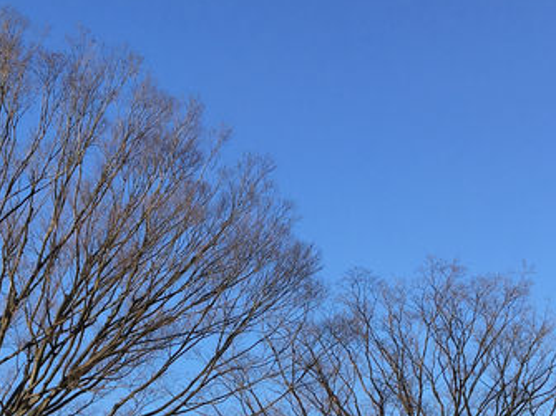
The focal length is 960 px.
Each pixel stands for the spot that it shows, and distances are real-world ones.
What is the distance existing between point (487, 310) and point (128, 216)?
724 cm

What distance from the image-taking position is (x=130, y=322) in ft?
34.6

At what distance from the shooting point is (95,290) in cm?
1036

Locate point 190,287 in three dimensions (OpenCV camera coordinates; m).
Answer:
(-1.01, 0.91, 10.91)

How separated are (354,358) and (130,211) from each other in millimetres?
6164

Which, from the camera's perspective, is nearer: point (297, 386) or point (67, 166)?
point (67, 166)

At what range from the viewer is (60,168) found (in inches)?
403

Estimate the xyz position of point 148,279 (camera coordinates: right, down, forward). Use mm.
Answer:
(-1442, 796, 10620)

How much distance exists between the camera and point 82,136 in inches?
405

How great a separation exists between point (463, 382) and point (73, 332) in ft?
23.7

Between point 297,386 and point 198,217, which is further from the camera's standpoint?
point 297,386

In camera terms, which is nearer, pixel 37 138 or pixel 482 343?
pixel 37 138

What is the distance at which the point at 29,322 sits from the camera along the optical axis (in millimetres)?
10370

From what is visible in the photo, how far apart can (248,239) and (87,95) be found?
8.30 ft

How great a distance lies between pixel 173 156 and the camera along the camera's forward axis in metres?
10.6

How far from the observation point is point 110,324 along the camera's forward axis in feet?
34.4

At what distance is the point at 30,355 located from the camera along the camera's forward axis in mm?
10464

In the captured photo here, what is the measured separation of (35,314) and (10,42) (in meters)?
2.94

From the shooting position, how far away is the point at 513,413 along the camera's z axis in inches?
594

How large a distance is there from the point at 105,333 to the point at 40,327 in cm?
70

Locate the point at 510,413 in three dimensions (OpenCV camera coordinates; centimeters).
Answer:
(365, 324, 1507)
